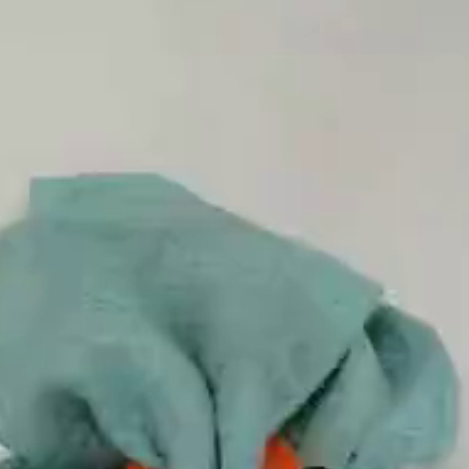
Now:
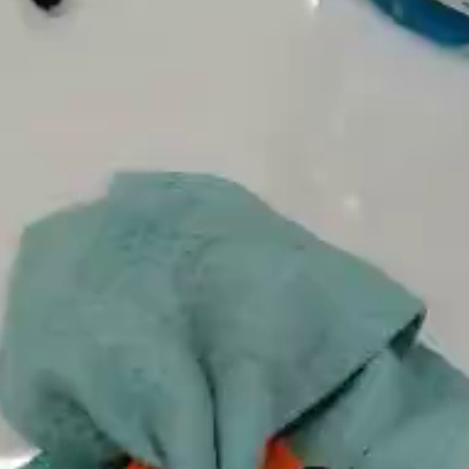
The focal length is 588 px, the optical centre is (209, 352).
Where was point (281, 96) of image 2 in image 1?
out of view
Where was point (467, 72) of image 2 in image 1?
out of view
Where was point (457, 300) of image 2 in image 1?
[327, 41]
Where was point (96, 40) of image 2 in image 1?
out of view
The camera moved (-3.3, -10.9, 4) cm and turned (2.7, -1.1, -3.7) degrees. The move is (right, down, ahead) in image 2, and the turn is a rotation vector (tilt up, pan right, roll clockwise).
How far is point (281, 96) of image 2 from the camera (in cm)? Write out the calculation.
Match in image 1: out of view, so can't triangulate
Depth by eye ≈ 27.9 cm
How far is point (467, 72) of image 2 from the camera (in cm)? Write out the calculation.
Match in image 1: out of view, so can't triangulate
Depth by eye ≈ 28.7 cm
